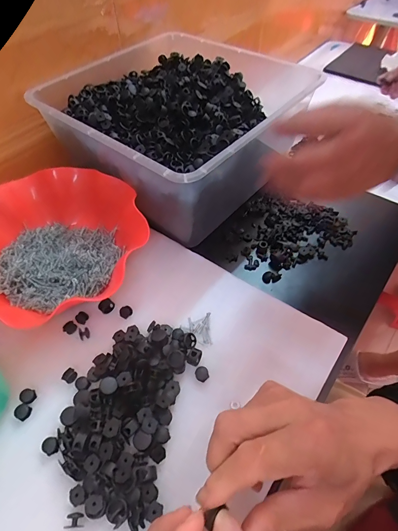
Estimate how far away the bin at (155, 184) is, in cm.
47.3
